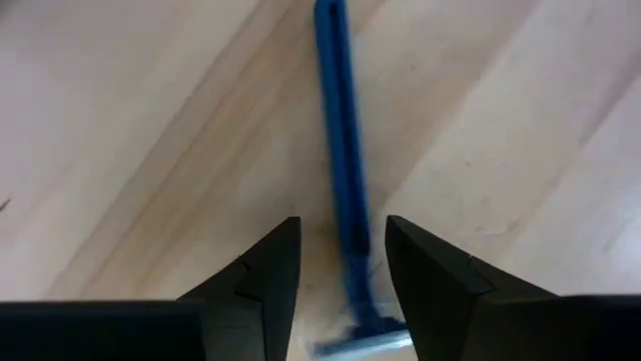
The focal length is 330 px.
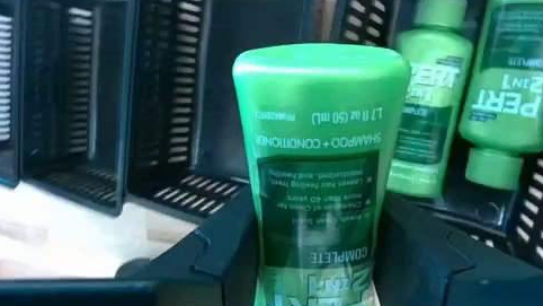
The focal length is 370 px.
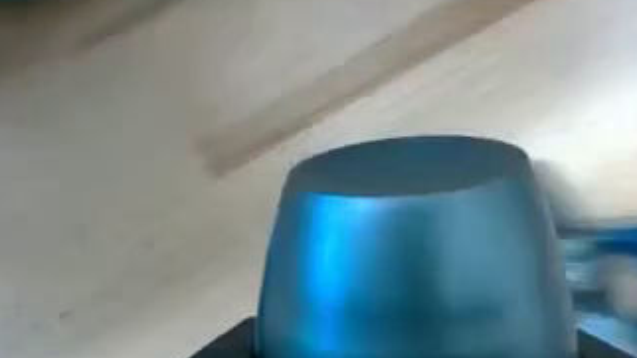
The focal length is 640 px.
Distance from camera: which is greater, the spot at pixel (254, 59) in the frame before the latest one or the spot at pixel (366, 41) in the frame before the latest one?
The spot at pixel (366, 41) in the frame before the latest one.
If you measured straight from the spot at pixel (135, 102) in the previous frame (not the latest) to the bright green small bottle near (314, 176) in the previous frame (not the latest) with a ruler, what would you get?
17.8 cm.
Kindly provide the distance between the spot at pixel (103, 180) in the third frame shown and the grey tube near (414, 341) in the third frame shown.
11.8 cm.
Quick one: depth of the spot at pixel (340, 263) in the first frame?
11.0 cm.
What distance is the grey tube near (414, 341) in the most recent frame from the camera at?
7.6 cm.
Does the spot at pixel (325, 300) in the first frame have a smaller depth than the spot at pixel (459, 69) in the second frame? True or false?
True.
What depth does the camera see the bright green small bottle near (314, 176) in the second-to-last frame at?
7.3 cm.
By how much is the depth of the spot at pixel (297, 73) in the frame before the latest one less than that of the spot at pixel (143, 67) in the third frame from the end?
3.7 cm.
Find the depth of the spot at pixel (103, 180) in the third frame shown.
17.1 cm.
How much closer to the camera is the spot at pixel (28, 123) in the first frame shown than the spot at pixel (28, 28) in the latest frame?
7.0 cm.
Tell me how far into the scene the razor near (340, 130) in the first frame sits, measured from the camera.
10.4 cm.
